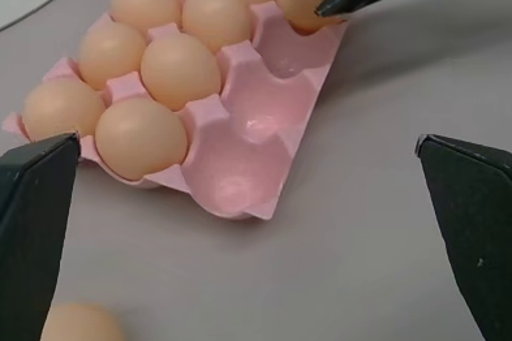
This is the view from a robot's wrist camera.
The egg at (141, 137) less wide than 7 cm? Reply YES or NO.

YES

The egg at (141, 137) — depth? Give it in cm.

around 22.3 cm

